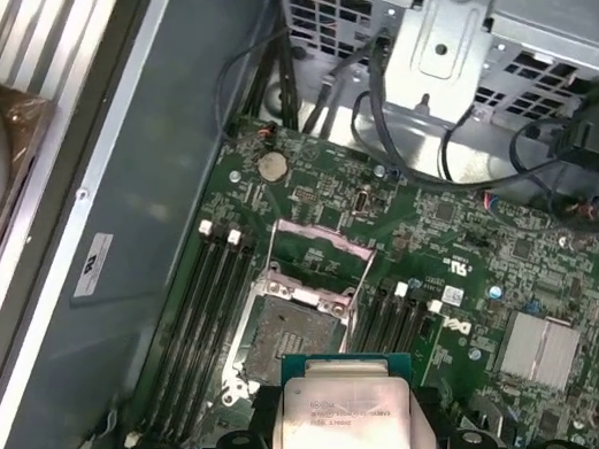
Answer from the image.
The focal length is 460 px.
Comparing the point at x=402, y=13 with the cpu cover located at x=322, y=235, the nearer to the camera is the point at x=402, y=13.
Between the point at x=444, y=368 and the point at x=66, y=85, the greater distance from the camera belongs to the point at x=66, y=85.
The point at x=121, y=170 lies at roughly nineteen centimetres from the camera.
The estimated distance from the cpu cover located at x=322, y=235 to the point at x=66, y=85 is twenty-three centimetres.
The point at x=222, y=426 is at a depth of thirty-one centimetres.
